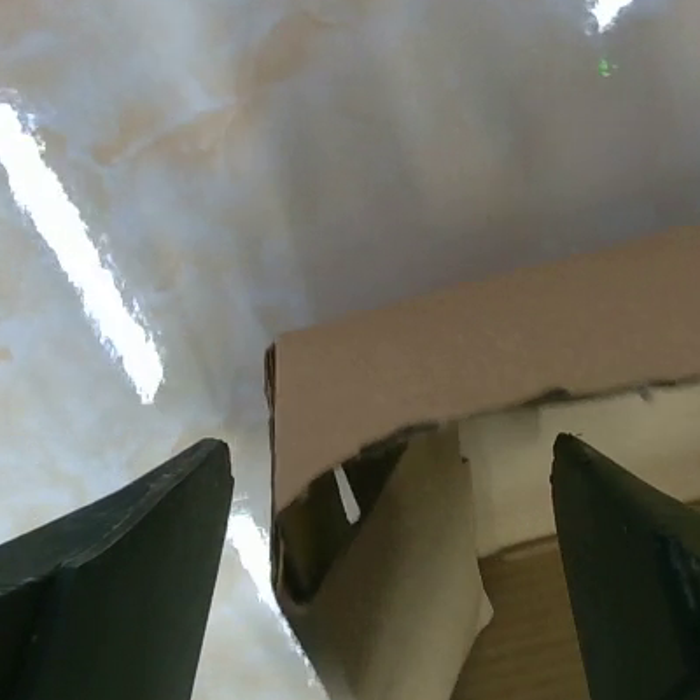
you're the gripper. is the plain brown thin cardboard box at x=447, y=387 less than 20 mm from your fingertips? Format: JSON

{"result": false}

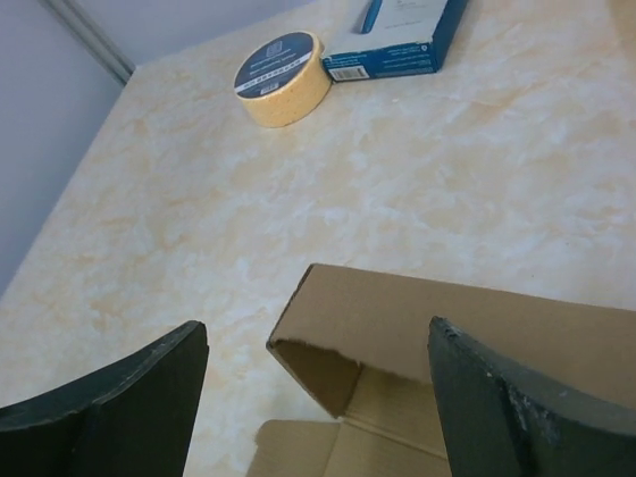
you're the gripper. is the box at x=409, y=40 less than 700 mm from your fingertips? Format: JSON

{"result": true}

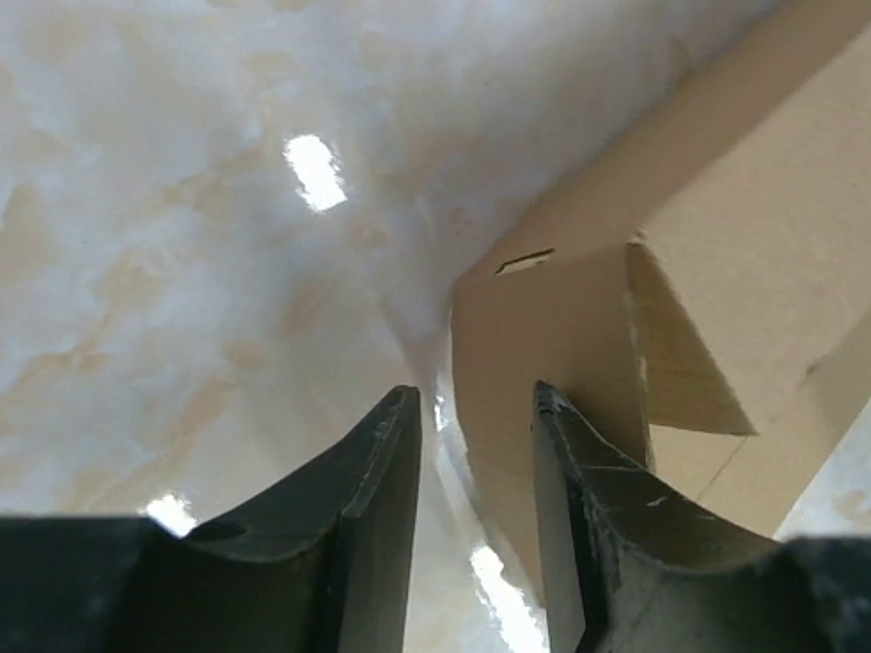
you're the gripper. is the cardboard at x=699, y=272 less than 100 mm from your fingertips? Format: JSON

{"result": true}

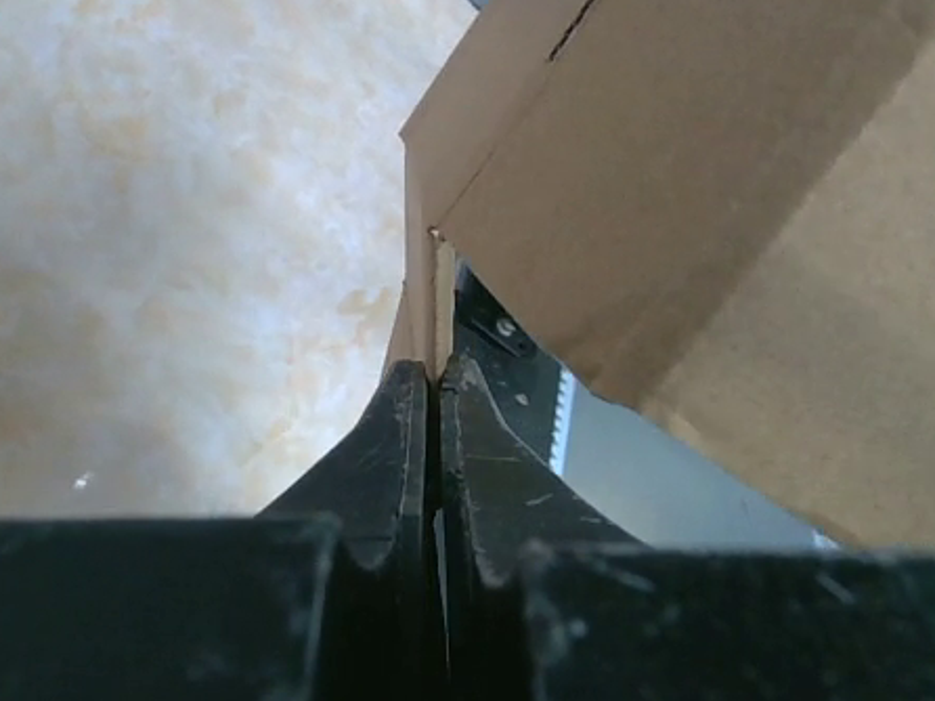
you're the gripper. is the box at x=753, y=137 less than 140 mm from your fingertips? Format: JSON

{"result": true}

